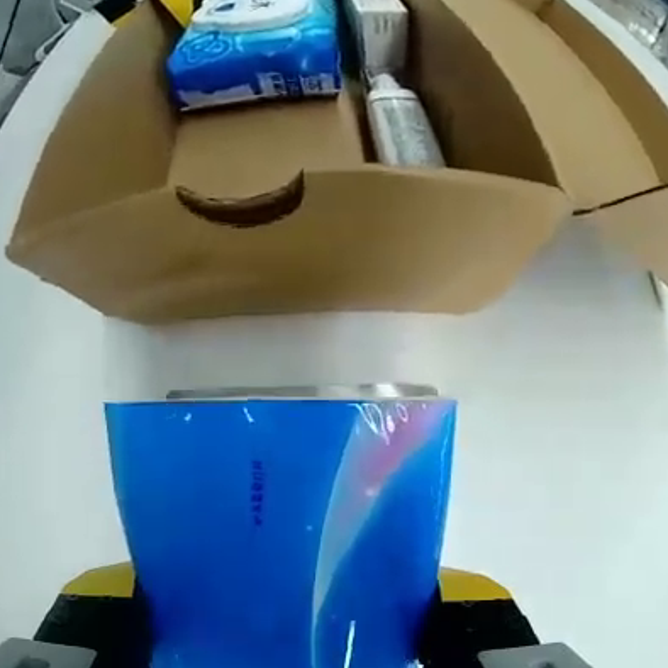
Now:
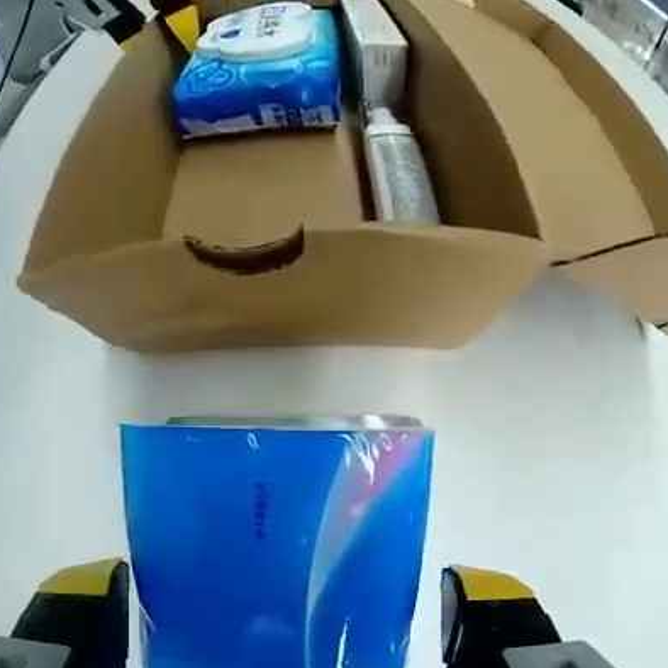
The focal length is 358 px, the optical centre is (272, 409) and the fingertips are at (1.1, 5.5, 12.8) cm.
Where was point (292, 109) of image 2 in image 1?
[291, 78]
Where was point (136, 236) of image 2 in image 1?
[126, 194]
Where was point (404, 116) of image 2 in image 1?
[408, 82]
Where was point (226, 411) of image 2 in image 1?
[230, 383]
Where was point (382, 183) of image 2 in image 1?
[387, 146]
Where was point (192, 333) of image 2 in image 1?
[191, 299]
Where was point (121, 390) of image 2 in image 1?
[119, 366]
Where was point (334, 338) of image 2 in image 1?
[342, 302]
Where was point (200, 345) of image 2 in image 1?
[201, 313]
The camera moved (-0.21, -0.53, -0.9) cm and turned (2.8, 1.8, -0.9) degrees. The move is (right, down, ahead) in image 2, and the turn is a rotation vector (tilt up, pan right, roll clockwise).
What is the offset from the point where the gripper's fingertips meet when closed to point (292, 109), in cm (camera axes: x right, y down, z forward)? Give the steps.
In image 1: (291, 78)
Lens distortion: too large to triangulate
Depth by eye ≈ 15.2 cm
Right of the camera ≈ 1.1 cm
Down from the camera ≈ -17.3 cm
Offset = (right, down, depth) − fingertips = (1.1, -17.3, 15.2) − (1.1, 5.5, 12.8) = (0.0, -22.8, 2.4) cm
Would closing now pinch that exact spot? no
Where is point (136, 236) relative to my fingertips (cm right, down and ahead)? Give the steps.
In image 1: (126, 194)
Lens distortion: too large to triangulate
Depth by eye ≈ 15.2 cm
Right of the camera ≈ -6.7 cm
Down from the camera ≈ -8.5 cm
Offset = (right, down, depth) − fingertips = (-6.7, -8.5, 15.2) − (1.1, 5.5, 12.8) = (-7.8, -14.0, 2.4) cm
Would closing now pinch that exact spot? no
